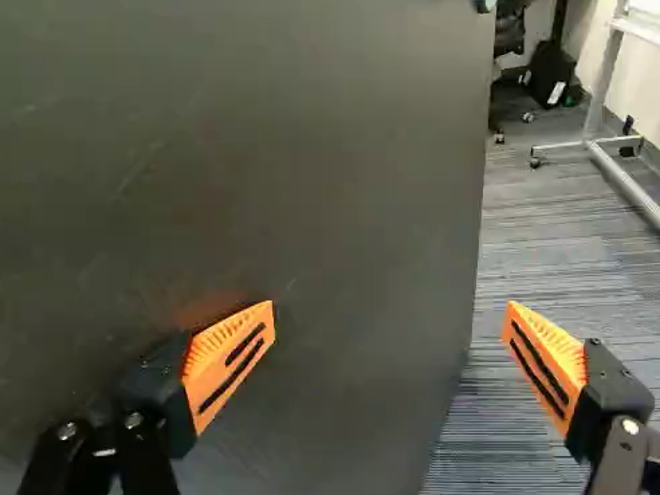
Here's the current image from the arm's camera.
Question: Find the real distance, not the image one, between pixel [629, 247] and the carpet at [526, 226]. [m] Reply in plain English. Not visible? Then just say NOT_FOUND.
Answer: Close to 0.39 meters.

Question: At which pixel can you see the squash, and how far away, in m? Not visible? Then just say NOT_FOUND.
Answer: NOT_FOUND

